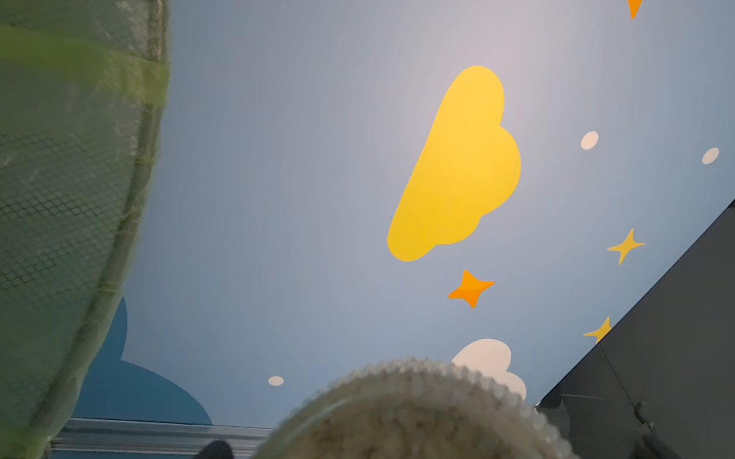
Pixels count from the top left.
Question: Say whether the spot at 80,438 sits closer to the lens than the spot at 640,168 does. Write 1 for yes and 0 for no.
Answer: 0

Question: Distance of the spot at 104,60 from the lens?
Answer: The estimated depth of the spot at 104,60 from the camera is 7.5in.

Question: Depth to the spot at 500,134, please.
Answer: Looking through the camera, the spot at 500,134 is about 16.3in away.

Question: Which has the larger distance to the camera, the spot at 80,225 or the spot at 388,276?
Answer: Of the spot at 80,225 and the spot at 388,276, the more remote from the camera is the spot at 388,276.

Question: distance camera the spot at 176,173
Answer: The depth at the spot at 176,173 is 17.4in.

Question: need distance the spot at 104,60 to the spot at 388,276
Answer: Straight-line distance, the spot at 104,60 to the spot at 388,276: 15.4in.

